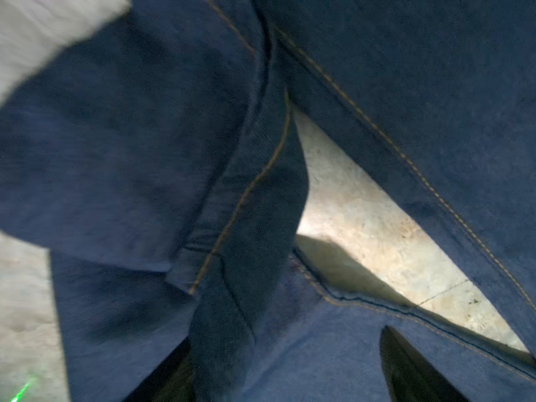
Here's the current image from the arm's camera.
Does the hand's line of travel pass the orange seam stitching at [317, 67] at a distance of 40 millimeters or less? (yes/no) no
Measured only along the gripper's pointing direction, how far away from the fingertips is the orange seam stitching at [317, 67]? Measured along the approach axis, the fingertips are short of the orange seam stitching at [317, 67] by 46 millimeters.
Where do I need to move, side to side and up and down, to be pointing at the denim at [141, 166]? Centering the claw on the denim at [141, 166] means moving it 57 millimeters left and 62 millimeters up.
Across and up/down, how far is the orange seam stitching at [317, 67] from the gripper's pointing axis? The in-plane displacement from the gripper axis to the orange seam stitching at [317, 67] amounts to 11 millimeters right and 94 millimeters up.
